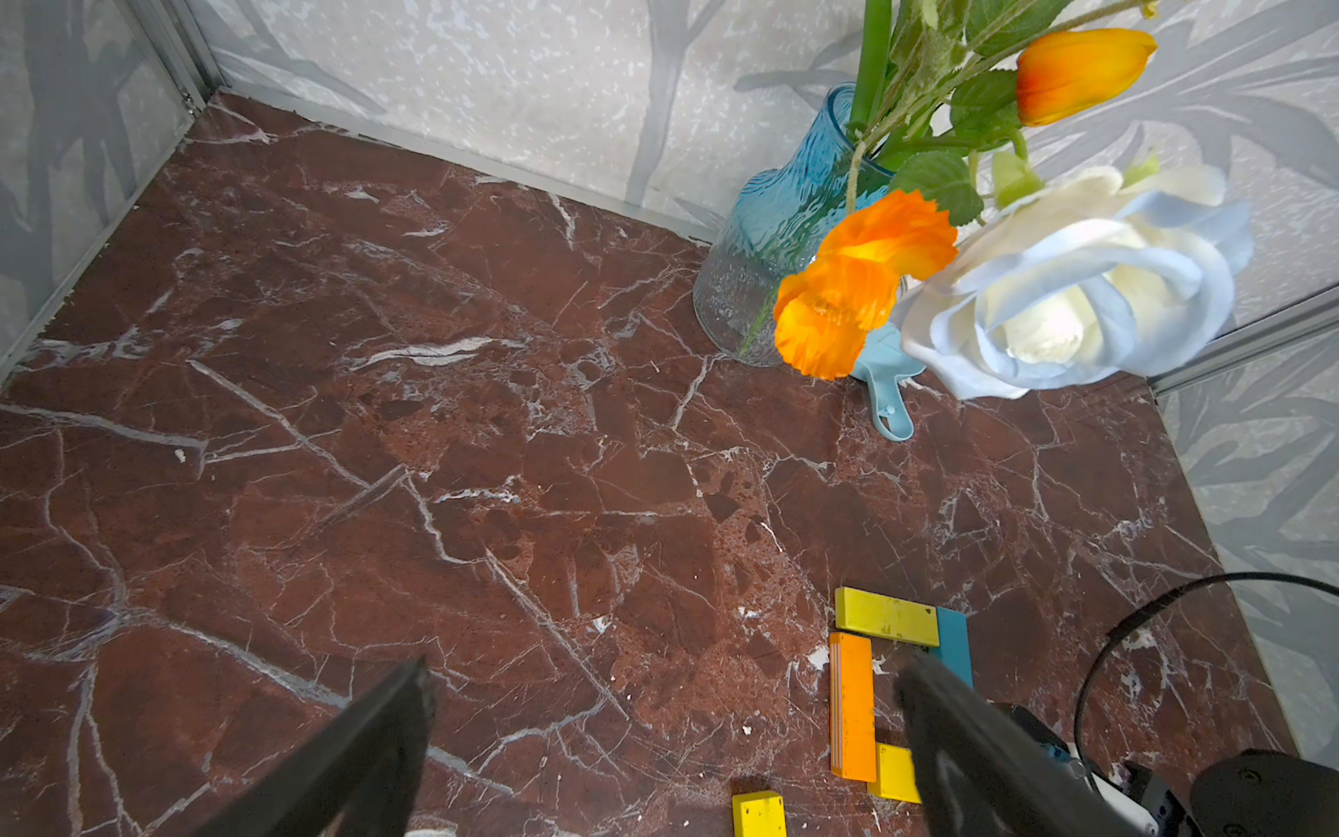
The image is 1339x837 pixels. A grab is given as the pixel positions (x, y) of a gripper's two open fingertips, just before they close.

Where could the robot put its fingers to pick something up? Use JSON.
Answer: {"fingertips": [[807, 704], [884, 709]]}

